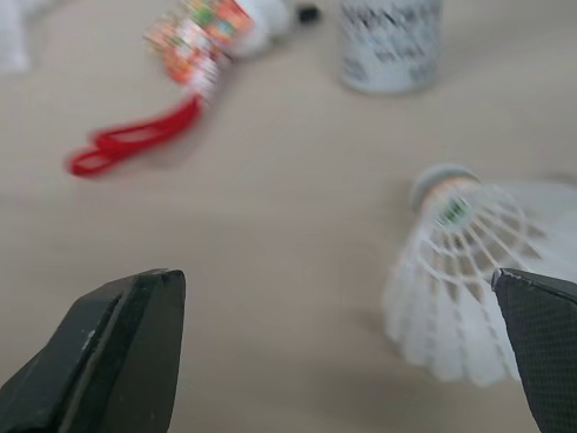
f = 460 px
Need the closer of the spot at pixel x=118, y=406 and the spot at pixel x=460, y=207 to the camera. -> spot at pixel x=118, y=406
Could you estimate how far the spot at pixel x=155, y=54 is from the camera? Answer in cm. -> 35.5
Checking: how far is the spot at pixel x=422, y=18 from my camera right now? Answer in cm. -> 24.4
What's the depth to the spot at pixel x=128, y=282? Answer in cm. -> 7.9
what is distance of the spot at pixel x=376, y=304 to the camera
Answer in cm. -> 15.4
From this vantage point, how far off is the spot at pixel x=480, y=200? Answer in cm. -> 15.6
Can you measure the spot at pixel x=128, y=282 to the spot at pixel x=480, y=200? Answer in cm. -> 12.2
